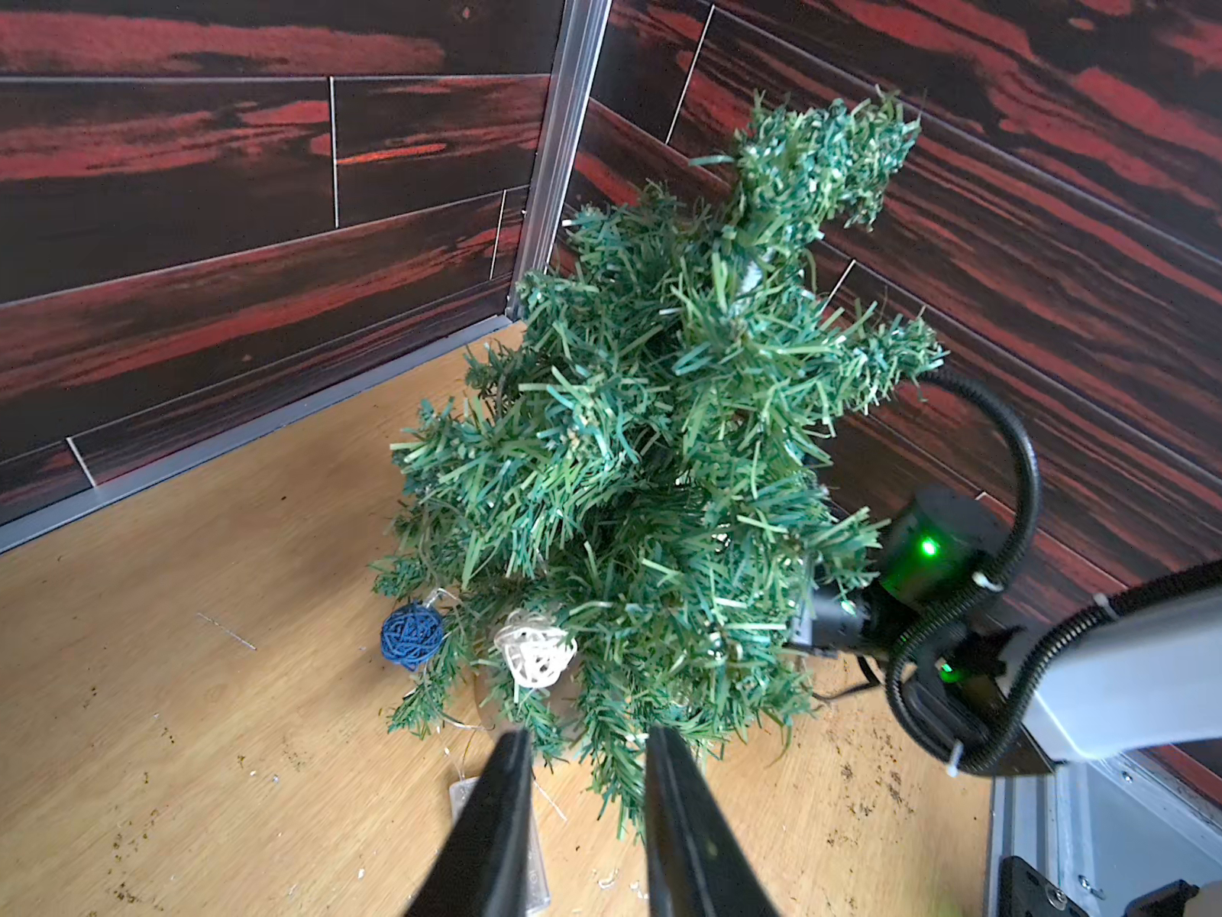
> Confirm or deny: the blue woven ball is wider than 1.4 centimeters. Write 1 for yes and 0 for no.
1
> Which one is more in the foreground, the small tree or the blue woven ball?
The small tree
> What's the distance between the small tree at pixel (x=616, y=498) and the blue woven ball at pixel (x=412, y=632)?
12.9 centimeters
